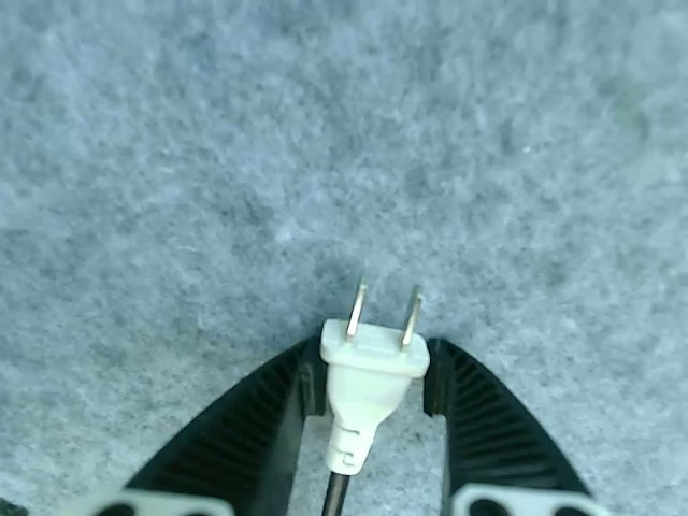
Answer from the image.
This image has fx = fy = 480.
[request] which of the spot at pixel (209,371) and the spot at pixel (509,103) does the camera see from farther away
[reply] The spot at pixel (209,371).
[request] What's the depth of the spot at pixel (72,79) in this frame (metres)?
[reply] 0.086 m.
[request] Please estimate how far the spot at pixel (509,103) lies from the spot at pixel (72,79). [metres]
[reply] 0.076 m.
[request] I want to know how far the spot at pixel (226,65) is from the camera. [metres]
[reply] 0.083 m.
[request] What depth would a depth sensor at the camera report for the spot at pixel (377,462) (metres)?
[reply] 0.123 m.
[request] Depth estimate for the spot at pixel (284,46), please. [metres]
[reply] 0.081 m.
[request] what is distance of the spot at pixel (600,128) to the camera
[metres]
[reply] 0.082 m.
